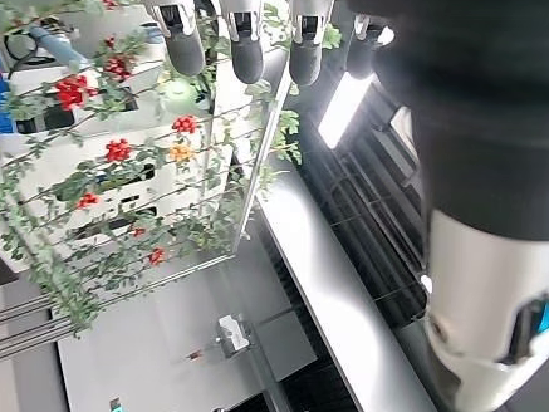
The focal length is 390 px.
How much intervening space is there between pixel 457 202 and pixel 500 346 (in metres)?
0.045

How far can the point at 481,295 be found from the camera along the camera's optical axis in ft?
0.283

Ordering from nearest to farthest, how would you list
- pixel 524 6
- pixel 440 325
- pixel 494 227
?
pixel 524 6 < pixel 494 227 < pixel 440 325

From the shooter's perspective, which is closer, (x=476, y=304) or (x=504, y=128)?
(x=504, y=128)

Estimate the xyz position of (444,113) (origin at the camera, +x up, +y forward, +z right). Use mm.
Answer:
(16, 66, 29)

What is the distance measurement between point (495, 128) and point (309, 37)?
120 mm

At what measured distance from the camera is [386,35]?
121mm

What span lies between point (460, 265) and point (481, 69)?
4.5 centimetres

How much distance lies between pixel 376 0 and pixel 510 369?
9.9 cm

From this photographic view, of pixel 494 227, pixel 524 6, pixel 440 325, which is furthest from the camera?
pixel 440 325

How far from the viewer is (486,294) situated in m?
0.085

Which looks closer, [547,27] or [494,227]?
[547,27]

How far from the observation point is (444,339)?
0.356 feet

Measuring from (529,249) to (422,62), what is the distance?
0.042m

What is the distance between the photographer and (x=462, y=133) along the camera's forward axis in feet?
0.218

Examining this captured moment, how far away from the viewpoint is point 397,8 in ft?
0.202

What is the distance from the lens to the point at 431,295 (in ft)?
0.344

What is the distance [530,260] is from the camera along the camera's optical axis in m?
0.076

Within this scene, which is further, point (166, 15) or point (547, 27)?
point (166, 15)

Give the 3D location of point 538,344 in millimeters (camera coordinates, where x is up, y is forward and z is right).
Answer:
(-33, 92, 63)

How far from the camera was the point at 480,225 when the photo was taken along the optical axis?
0.076 metres

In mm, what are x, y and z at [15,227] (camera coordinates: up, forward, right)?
(-65, 1254, -784)
